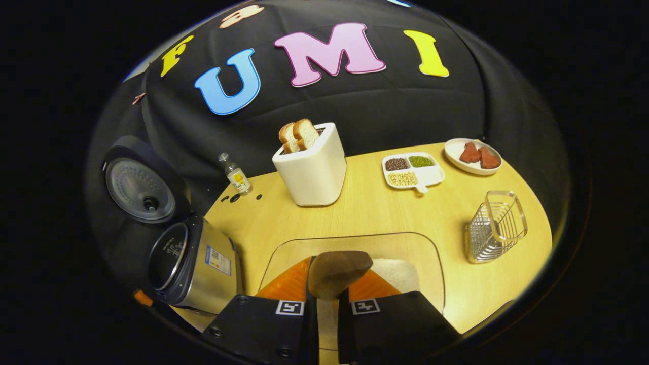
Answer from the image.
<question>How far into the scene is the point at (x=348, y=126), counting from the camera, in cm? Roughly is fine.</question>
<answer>58 cm.</answer>
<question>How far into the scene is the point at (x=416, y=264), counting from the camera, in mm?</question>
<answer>206 mm.</answer>
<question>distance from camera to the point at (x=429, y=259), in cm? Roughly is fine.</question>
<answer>20 cm.</answer>
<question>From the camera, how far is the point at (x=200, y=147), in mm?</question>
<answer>586 mm.</answer>
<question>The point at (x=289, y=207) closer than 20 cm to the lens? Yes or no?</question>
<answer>No.</answer>
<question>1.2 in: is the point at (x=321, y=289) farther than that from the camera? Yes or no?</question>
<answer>Yes.</answer>
